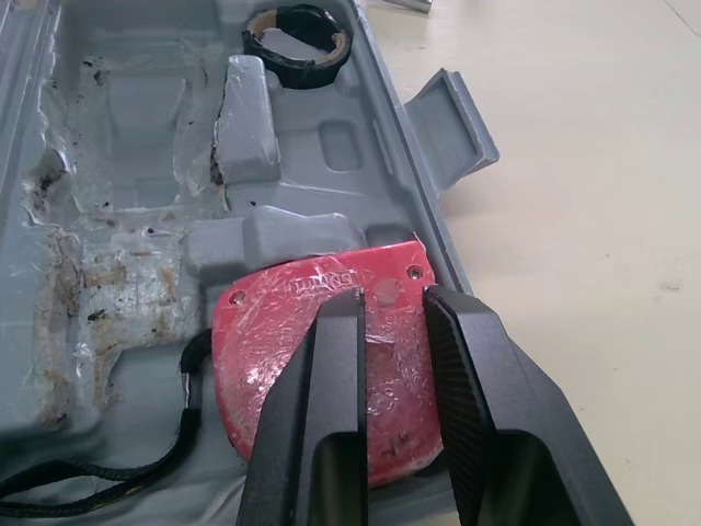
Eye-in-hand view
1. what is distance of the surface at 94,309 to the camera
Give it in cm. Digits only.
11.6
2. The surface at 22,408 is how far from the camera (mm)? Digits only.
92
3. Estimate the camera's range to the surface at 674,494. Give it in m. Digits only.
0.112
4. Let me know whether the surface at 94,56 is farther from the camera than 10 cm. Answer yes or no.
Yes.
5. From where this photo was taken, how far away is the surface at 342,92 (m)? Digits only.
0.174
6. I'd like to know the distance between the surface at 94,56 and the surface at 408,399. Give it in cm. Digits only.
17.9
